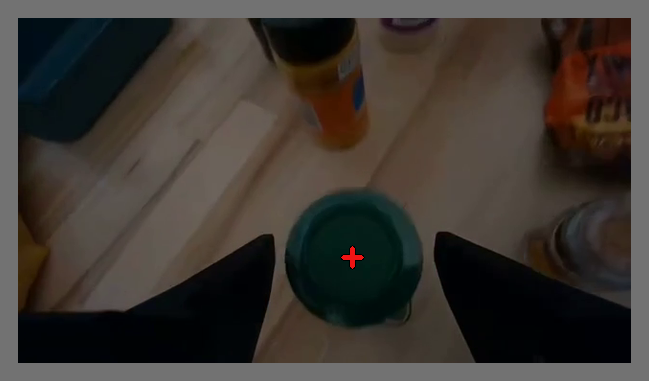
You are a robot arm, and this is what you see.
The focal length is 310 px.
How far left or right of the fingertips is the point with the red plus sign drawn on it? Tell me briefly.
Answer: From here, 2 millimetres to the left.
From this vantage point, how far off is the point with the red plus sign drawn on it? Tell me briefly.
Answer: The point with the red plus sign drawn on it sits about 99 millimetres away.
